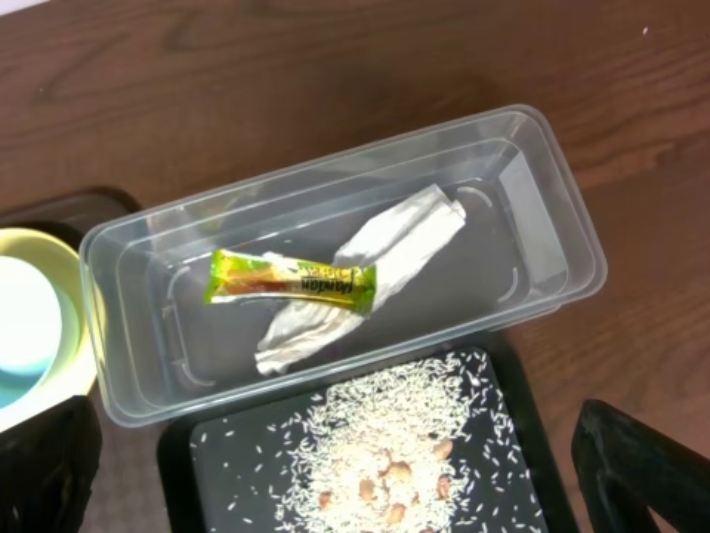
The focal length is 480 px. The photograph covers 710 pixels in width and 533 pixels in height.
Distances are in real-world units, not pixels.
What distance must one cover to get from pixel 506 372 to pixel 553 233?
11.5 centimetres

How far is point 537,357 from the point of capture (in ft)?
1.258

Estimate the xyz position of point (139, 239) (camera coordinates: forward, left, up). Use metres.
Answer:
(0.332, 0.153, 0.019)

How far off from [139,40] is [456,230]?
35.4 cm

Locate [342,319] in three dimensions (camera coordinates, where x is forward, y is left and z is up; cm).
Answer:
(36.6, 1.0, -4.0)

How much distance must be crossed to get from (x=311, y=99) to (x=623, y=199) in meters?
0.281

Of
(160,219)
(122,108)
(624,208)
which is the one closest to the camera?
(160,219)

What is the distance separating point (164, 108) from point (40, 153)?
124 mm

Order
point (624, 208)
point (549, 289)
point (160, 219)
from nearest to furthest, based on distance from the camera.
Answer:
1. point (160, 219)
2. point (549, 289)
3. point (624, 208)

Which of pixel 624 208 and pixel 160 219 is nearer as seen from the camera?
pixel 160 219

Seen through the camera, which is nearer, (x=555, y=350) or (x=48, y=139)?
(x=555, y=350)

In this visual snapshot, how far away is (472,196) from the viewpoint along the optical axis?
0.400 m

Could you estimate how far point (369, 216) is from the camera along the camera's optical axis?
1.301 feet

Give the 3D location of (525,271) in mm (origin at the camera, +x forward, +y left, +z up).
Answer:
(387, -135, -4)

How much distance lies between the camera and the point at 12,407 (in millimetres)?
340

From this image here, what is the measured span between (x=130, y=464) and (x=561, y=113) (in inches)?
18.28

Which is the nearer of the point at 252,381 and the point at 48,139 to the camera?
the point at 252,381

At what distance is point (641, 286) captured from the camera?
394mm

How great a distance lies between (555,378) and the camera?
380 mm

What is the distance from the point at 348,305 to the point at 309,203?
8.3cm

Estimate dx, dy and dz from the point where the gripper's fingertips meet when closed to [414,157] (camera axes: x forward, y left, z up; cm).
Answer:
(24.8, -4.7, 11.2)

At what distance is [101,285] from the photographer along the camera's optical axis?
0.306 metres

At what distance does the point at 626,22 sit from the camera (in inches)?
17.43

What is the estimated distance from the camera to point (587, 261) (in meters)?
0.300

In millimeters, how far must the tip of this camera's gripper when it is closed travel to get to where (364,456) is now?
294

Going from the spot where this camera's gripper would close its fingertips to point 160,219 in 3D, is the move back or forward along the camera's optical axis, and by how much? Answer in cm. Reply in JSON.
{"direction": "forward", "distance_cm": 22.3}

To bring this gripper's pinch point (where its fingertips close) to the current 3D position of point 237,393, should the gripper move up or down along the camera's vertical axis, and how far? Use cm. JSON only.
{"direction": "down", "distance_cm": 4.2}
